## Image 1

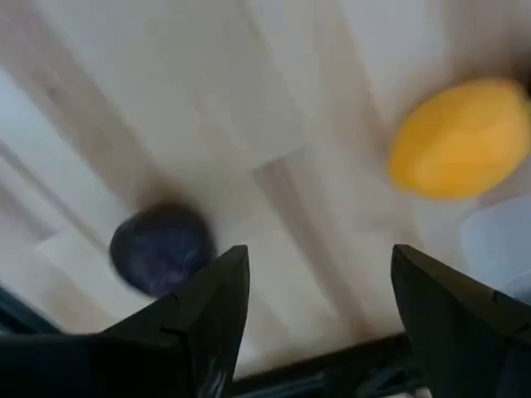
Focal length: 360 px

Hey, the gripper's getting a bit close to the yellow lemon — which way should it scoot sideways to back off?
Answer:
left
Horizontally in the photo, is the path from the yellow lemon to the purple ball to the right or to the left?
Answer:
left
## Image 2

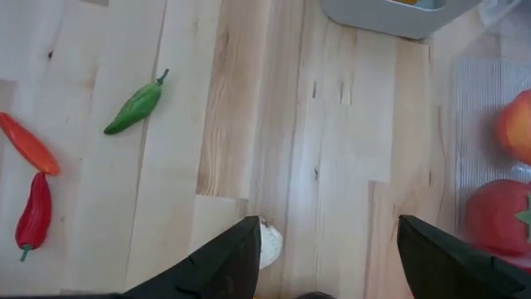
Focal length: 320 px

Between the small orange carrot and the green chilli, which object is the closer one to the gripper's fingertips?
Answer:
green chilli
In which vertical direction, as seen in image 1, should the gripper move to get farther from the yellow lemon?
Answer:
down
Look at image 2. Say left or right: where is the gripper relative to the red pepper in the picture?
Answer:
right
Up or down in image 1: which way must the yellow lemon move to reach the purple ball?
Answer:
down
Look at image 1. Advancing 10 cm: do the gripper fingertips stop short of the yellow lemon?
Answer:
No
